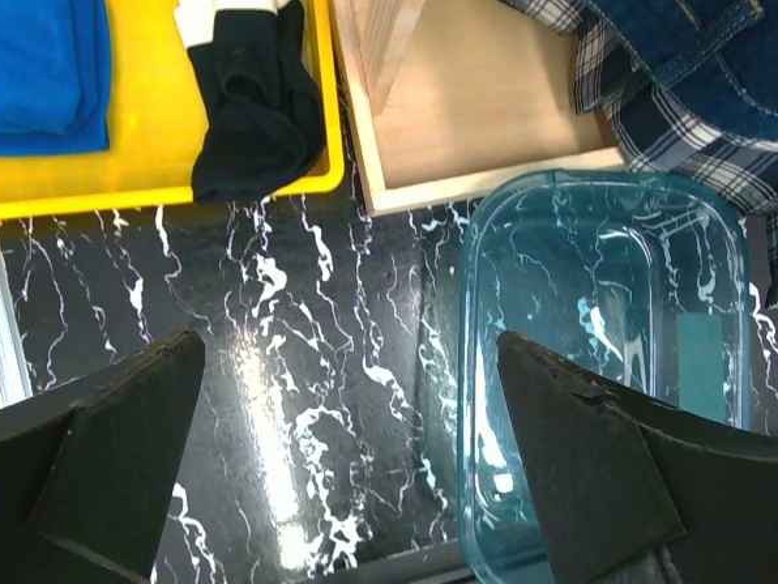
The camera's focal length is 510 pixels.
| measured fingertip distance to the yellow tray @ column 155, row 114 | 41 centimetres. |
| the blue cloth @ column 25, row 75 separation from fingertips | 44 centimetres. |
